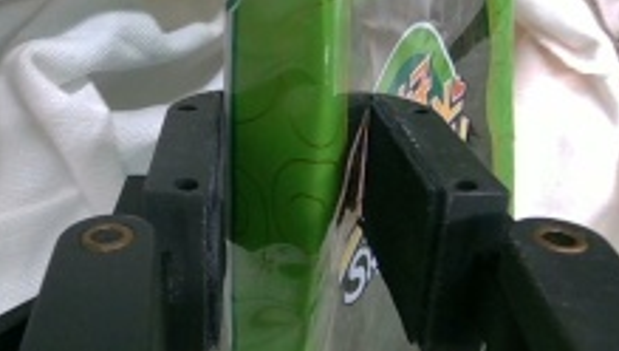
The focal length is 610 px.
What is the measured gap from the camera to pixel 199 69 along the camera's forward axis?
167 millimetres

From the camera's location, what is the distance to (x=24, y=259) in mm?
127

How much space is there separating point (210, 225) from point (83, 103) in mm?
71

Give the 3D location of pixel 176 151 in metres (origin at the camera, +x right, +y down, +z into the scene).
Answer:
(-0.019, -0.003, 0.086)

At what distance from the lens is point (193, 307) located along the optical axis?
0.079 m

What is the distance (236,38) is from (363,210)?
0.117 feet

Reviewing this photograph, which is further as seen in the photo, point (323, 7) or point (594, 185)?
point (594, 185)

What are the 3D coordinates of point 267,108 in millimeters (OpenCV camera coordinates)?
(-6, -10, 90)

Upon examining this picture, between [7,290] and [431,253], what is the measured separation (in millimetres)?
91

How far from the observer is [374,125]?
0.326 ft

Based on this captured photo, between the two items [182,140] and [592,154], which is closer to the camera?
[182,140]

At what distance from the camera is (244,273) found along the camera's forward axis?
98mm

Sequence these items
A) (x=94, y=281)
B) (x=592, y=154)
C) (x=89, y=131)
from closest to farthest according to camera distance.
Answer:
(x=94, y=281) → (x=89, y=131) → (x=592, y=154)

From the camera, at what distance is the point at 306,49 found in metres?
0.086

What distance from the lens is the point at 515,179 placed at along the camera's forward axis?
0.189m

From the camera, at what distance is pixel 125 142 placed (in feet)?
0.481

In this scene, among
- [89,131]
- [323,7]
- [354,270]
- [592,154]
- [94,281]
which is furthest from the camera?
[592,154]

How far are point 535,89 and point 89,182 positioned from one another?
129 millimetres

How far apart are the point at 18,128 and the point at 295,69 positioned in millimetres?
75

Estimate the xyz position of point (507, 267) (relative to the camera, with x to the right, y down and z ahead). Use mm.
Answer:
(23, 11, 76)

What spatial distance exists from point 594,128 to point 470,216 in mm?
123

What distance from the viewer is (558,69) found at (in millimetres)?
184
